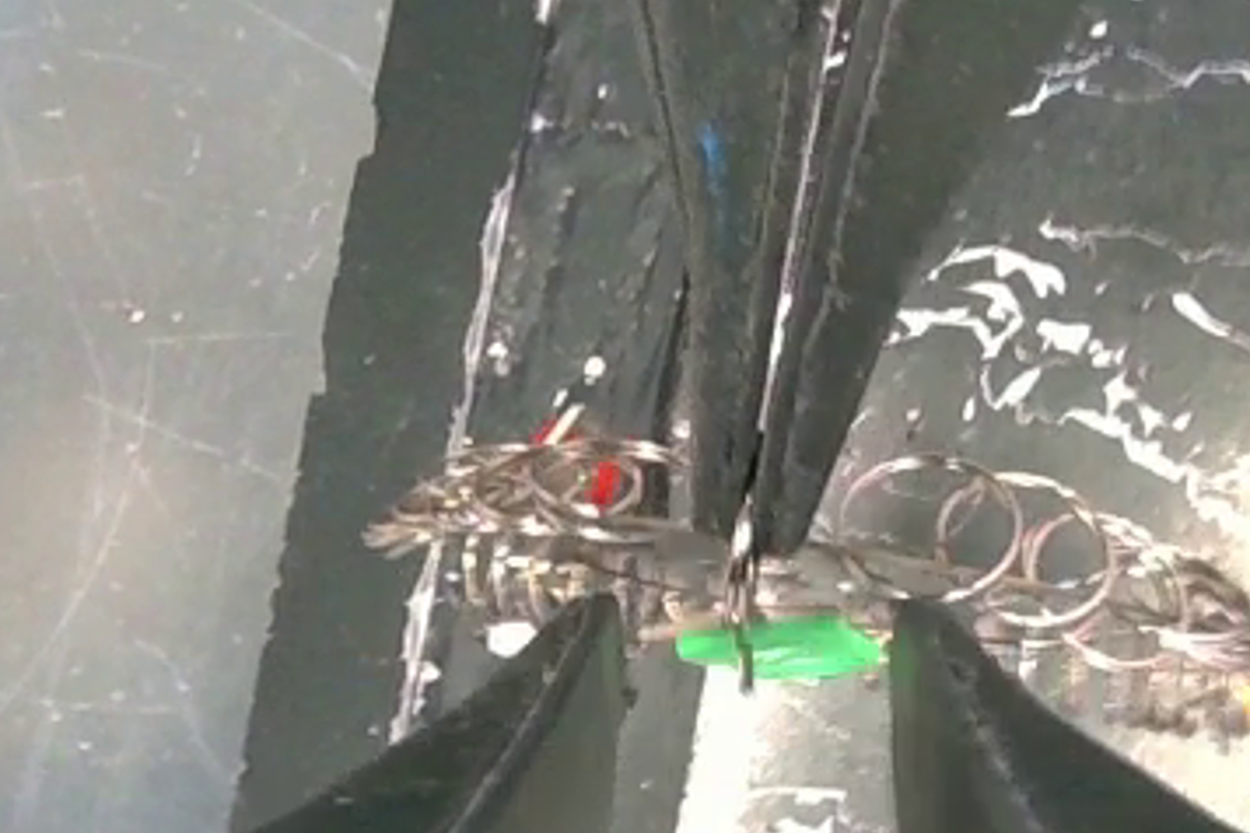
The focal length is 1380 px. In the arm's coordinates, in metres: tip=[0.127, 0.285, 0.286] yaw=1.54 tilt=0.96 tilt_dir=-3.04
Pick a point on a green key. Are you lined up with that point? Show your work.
Green key: at (810, 645)
Where the gripper would land if lowered straight down: (781, 623)
Gap right in the picture: about 0.003 m
Gap up in the picture: about -0.002 m
Picture right, in the arm's axes = (cos(yaw), sin(yaw)) = (cos(1.54), sin(1.54)) = (0.031, 1.000)
Picture up, in the arm's axes = (-sin(yaw), cos(yaw)) = (-1.000, 0.031)
Move = gap right * picture right + gap up * picture up = 0.003 * (0.031, 1.000) + (-0.002) * (-1.000, 0.031) = (0.002, 0.003) m
Target = tip + move = (0.127, 0.285) + (0.002, 0.003) = (0.129, 0.288) m
Distance to move = sqrt(0.002^2 + 0.003^2) = 0.004 m
Lined up (within 0.02 m)? 0.004 < 0.02, so yes
